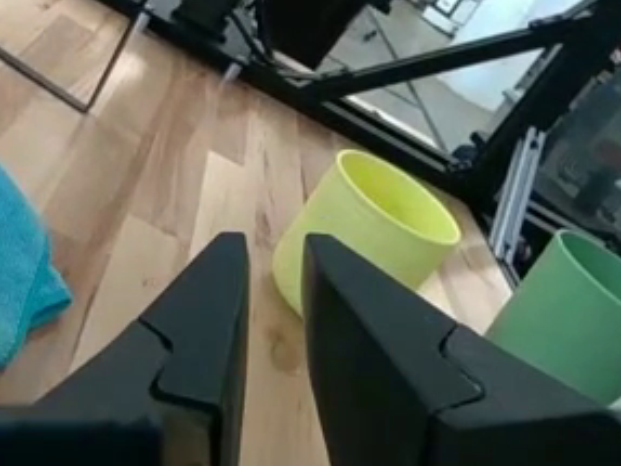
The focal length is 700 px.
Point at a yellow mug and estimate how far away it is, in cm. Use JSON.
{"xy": [353, 193], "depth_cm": 39.2}
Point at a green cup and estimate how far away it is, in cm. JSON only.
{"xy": [589, 324], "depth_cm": 36.4}
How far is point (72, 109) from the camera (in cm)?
50.6
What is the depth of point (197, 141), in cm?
57.1
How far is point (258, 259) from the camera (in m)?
0.466
